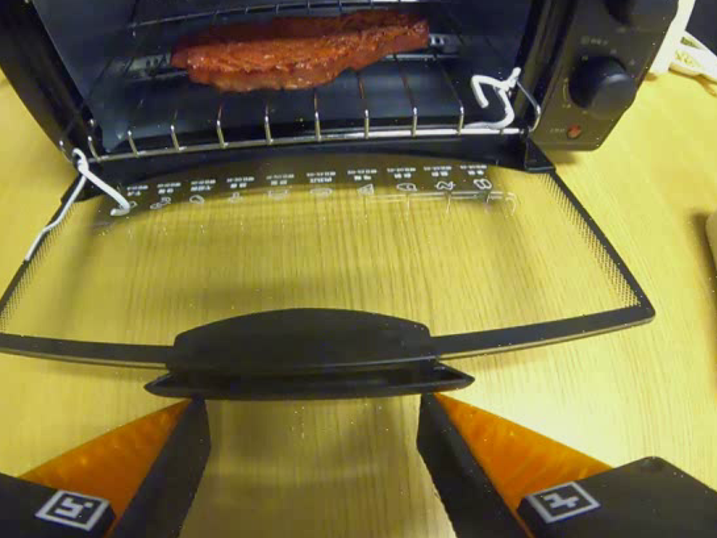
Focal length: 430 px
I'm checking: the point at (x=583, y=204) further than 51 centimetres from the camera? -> No.
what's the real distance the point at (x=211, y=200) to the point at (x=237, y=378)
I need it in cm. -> Roughly 13.0 centimetres.
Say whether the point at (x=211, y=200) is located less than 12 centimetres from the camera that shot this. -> No.
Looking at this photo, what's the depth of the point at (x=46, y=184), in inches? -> Roughly 9.4 inches.
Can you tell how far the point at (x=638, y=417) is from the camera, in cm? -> Roughly 17.0 centimetres.
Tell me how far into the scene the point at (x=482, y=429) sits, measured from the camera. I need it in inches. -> Roughly 4.8 inches.
